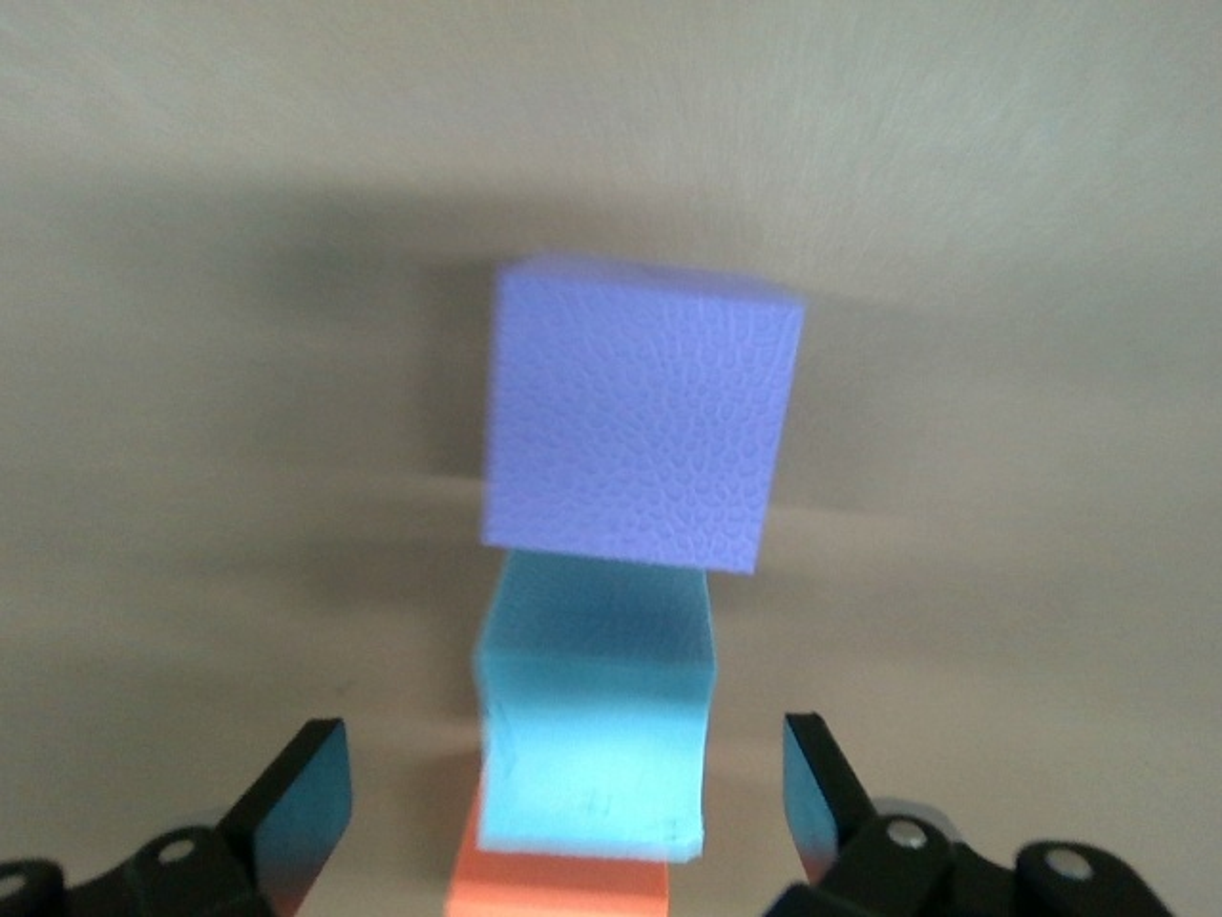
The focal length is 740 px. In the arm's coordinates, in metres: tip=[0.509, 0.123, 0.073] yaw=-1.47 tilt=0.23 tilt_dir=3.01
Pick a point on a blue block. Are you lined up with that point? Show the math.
Blue block: pixel (592, 719)
Spot straight below the gripper: (572, 695)
Offset right in the image ≈ 0.004 m
Offset up in the image ≈ -0.006 m
Image right, in the arm's axes = (cos(yaw), sin(yaw)) = (cos(-1.47), sin(-1.47)) = (0.101, -0.995)
Image up, in the arm's axes = (-sin(yaw), cos(yaw)) = (0.995, 0.101)
Move = offset right × image right + offset up × image up = 0.004 × (0.101, -0.995) + (-0.006) × (0.995, 0.101) = (-0.006, -0.005) m
Goal = tip + move = (0.509, 0.123) + (-0.006, -0.005) = (0.503, 0.118) m
Length of the move = √((-0.006)² + (-0.005)²) = 0.008 m
Lined up (within 0.02 m)? 0.008 < 0.02, so yes
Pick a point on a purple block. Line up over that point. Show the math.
Purple block: pixel (640, 421)
Spot straight below the gripper: (572, 695)
Offset right in the image ≈ 0.016 m
Offset up in the image ≈ 0.068 m
Image right, in the arm's axes = (cos(yaw), sin(yaw)) = (cos(-1.47), sin(-1.47)) = (0.101, -0.995)
Image up, in the arm's axes = (-sin(yaw), cos(yaw)) = (0.995, 0.101)
Move = offset right × image right + offset up × image up = 0.016 × (0.101, -0.995) + 0.068 × (0.995, 0.101) = (0.069, -0.009) m
Goal = tip + move = (0.509, 0.123) + (0.069, -0.009) = (0.578, 0.114) m
Length of the move = √(0.069² + (-0.009)²) = 0.070 m
Lined up before the move (within 0.02 m)? 0.070 ≥ 0.02, so no
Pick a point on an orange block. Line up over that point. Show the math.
Orange block: pixel (566, 883)
Spot straight below the gripper: (572, 695)
Offset right in the image ≈ -0.005 m
Offset up in the image ≈ -0.074 m
Image right, in the arm's axes = (cos(yaw), sin(yaw)) = (cos(-1.47), sin(-1.47)) = (0.101, -0.995)
Image up, in the arm's axes = (-sin(yaw), cos(yaw)) = (0.995, 0.101)
Move = offset right × image right + offset up × image up = -0.005 × (0.101, -0.995) + (-0.074) × (0.995, 0.101) = (-0.074, -0.002) m
Goal = tip + move = (0.509, 0.123) + (-0.074, -0.002) = (0.435, 0.121) m
Length of the move = √((-0.074)² + (-0.002)²) = 0.074 m
Lined up before the move (within 0.02 m)? 0.074 ≥ 0.02, so no
